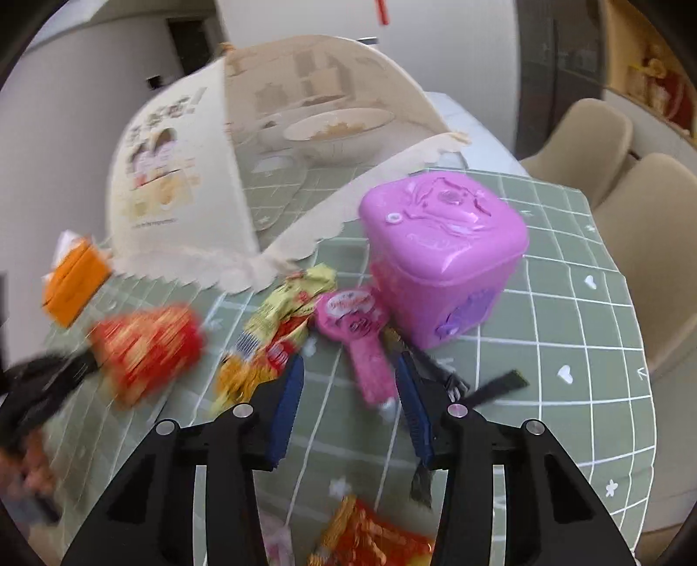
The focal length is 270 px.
> Of the two, the yellow-red snack wrapper at 283,314 and the pink lidded plastic box at 444,257, which one is farther back?
The yellow-red snack wrapper.
> Distance of point 160,325 from the lens?
165 mm.
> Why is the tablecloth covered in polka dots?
It isn't polka-dotted; it has a grid of white lines with little hearts and stars.
> Which is the far one, point 350,284 or the pink wrapper at 362,331?
Point 350,284.
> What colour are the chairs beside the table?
The chairs are beige.
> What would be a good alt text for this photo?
A gripper reaches over a dining table scattered with snack wrappers, a toy-like lidded box and a mesh food cover.
